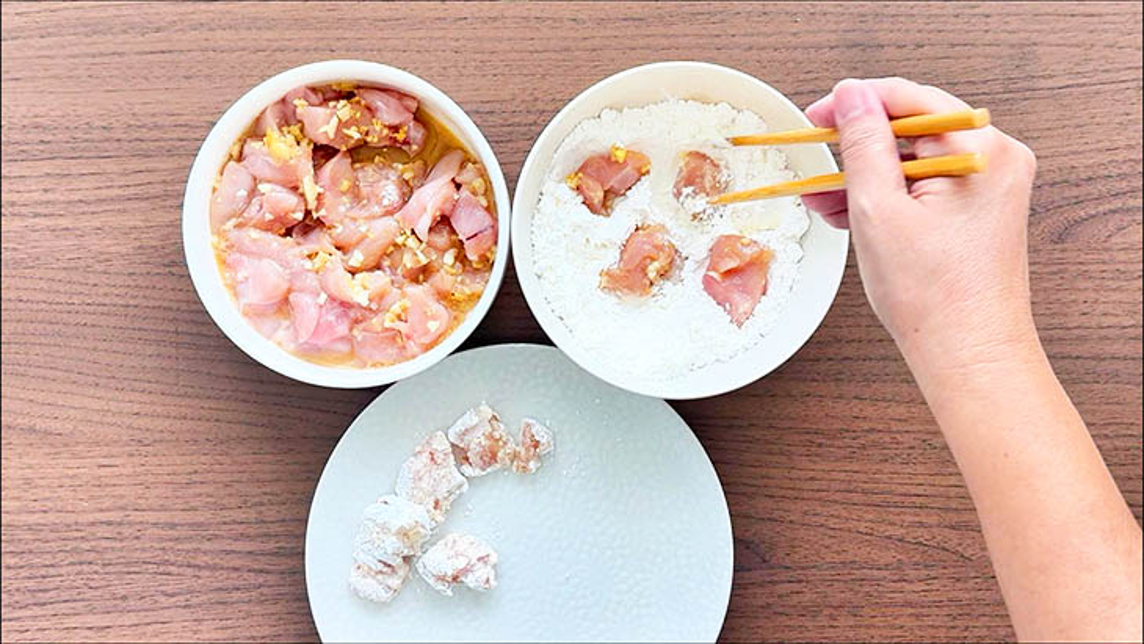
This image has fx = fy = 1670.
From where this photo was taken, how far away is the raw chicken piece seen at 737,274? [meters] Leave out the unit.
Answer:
0.804
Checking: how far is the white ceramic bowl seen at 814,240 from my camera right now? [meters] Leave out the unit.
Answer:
0.805
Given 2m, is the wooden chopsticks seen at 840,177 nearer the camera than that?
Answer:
yes
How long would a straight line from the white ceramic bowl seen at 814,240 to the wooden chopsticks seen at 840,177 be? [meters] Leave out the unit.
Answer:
0.068
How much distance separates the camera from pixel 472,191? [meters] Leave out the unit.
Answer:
0.811
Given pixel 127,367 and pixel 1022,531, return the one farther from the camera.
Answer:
pixel 127,367
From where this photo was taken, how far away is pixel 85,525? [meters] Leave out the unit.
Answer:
0.855
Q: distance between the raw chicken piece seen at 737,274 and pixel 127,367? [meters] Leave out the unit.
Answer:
0.315
